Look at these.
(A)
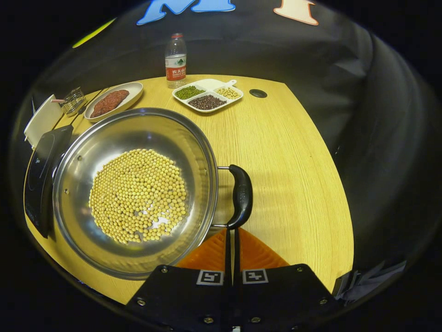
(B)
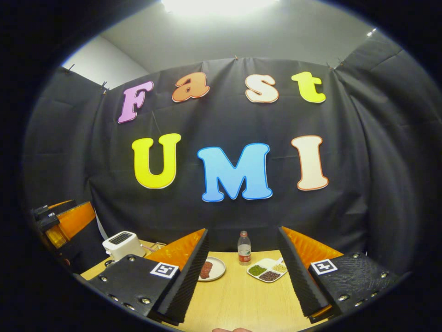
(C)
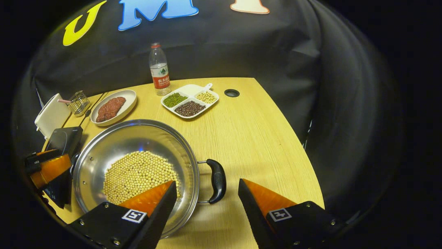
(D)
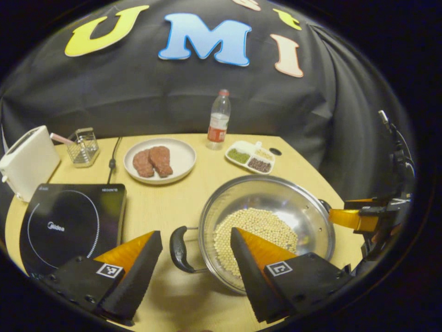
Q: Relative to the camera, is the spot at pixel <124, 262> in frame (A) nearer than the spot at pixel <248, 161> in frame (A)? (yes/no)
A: yes
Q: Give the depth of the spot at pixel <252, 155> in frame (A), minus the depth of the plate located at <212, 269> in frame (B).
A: -28.1 centimetres
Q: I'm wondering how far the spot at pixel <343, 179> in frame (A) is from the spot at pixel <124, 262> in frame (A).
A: 76.2 centimetres
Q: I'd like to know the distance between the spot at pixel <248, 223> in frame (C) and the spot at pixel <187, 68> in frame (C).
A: 61.4 centimetres
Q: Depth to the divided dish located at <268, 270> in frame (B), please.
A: 46.5 centimetres
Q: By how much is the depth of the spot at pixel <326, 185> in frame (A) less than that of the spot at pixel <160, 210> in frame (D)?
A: 6.9 centimetres
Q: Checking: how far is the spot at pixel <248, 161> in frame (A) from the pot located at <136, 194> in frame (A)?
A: 18.8 centimetres
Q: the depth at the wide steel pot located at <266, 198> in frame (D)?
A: 33.2 centimetres
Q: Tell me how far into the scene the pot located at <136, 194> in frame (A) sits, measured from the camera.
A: 19.0 centimetres
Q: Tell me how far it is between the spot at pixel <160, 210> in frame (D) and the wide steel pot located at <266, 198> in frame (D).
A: 24.7 centimetres
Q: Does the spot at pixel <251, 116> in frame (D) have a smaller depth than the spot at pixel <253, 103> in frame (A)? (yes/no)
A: no
